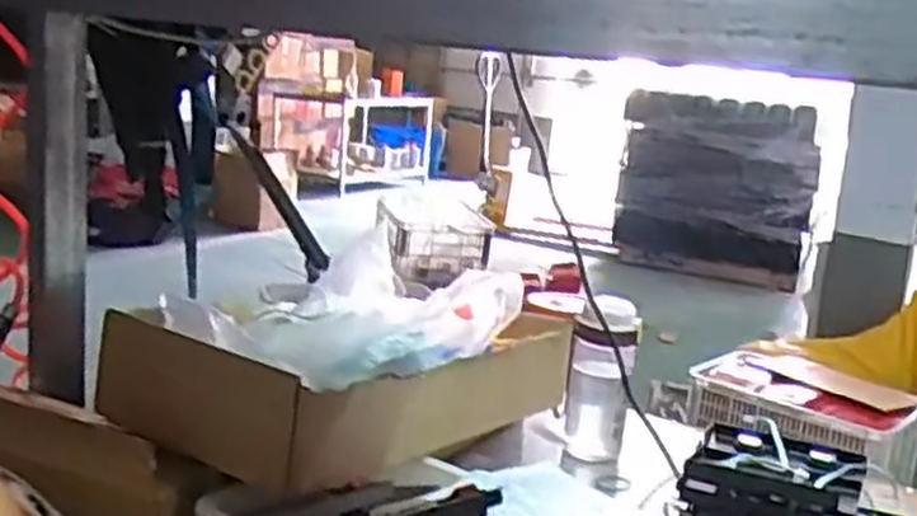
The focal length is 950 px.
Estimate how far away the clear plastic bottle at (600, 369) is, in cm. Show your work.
Endpoints: (612, 295), (585, 462)
True size ≈ 20.9 cm
Size in pixels = √((612 − 585)² + (462 − 295)²) = 169 px
Depth = focal length × true size ÷ size in pixels = 950 × 20.9 ÷ 169 = 117.5 cm
